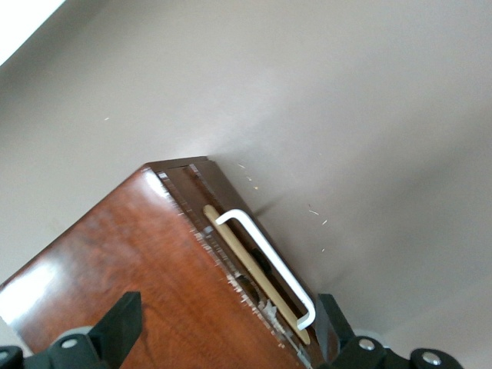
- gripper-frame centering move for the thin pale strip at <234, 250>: 0.5 cm left; 2.4 cm down.
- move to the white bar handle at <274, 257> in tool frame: 3.9 cm right; 3.3 cm down; 17.5 cm forward.
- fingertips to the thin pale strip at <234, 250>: 17.5 cm.
